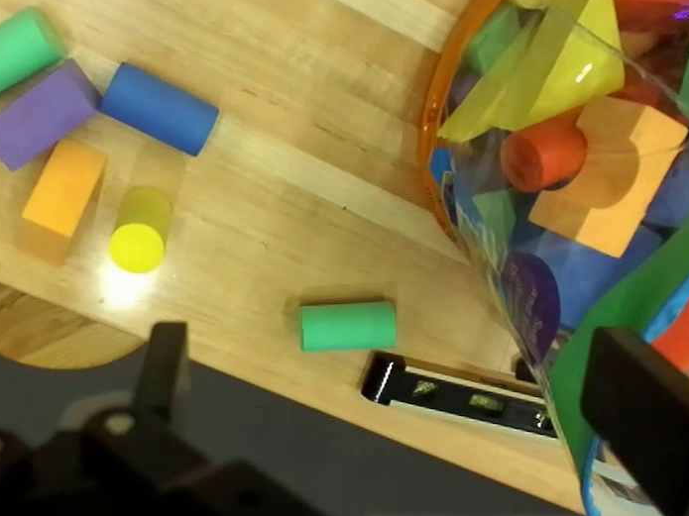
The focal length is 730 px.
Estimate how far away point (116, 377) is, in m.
1.754
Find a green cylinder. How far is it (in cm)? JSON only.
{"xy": [19, 47], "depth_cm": 47.4}
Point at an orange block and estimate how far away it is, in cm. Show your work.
Position in the image: (71, 175)
Edges: (34, 255), (85, 146)
Size in pixels = sqrt((85 - 34)^2 + (255 - 146)^2) = 120 px
Physical size: about 9.0 cm
Depth = focal length * physical size / size in pixels = 730 * 9.0 / 120 = 54.8 cm
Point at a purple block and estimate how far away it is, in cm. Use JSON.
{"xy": [54, 108], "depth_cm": 49.1}
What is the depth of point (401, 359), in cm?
61.6
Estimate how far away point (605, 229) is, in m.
0.386
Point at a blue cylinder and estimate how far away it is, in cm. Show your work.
Position in the image: (147, 103)
Edges: (110, 85), (209, 134)
Size in pixels = sqrt((209 - 110)^2 + (134 - 85)^2) = 110 px
Physical size: about 7.3 cm
Depth = focal length * physical size / size in pixels = 730 * 7.3 / 110 = 48.4 cm
